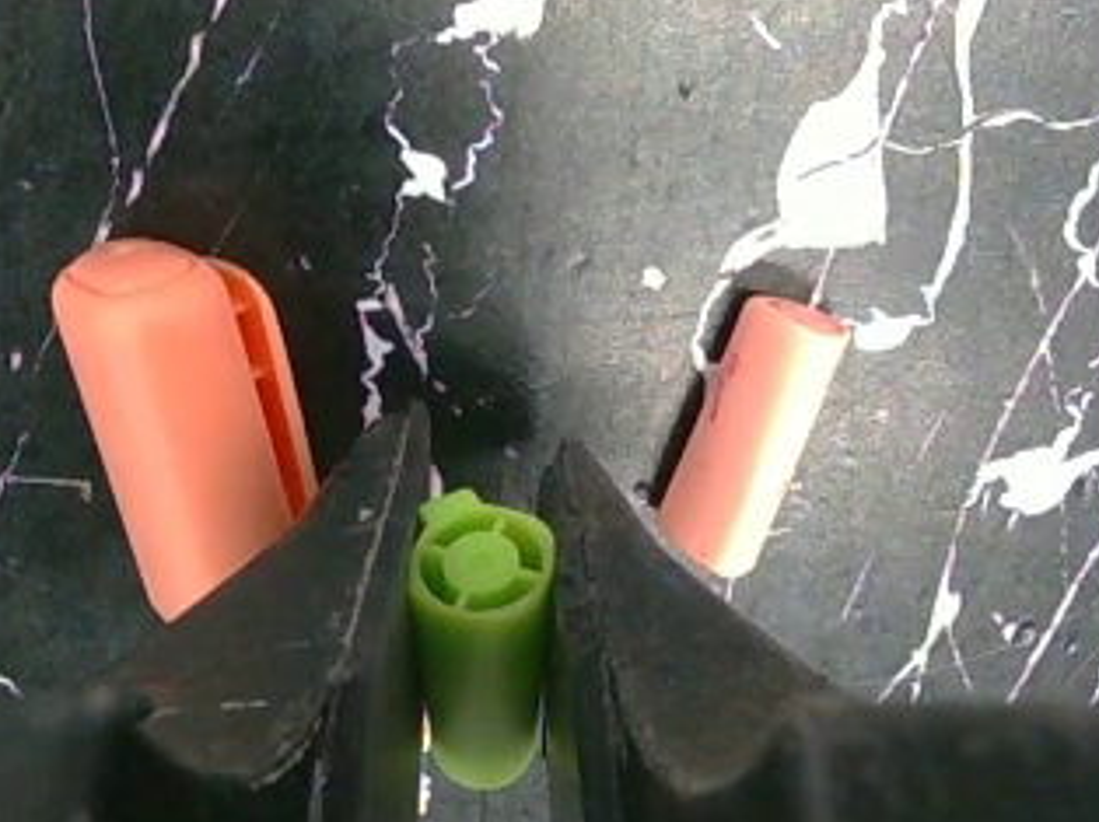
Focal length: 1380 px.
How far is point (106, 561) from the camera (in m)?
0.159
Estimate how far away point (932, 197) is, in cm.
15.5
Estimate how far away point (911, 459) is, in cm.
16.5
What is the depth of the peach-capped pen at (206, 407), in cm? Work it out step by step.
Physical size: about 2.0 cm
Endpoints: (99, 443), (292, 380)
Apparent size = sqrt((292 - 99)^2 + (443 - 380)^2) = 203 px
Distance from the camera = focal length * physical size / apparent size = 1380 * 2.0 / 203 = 13.6 cm
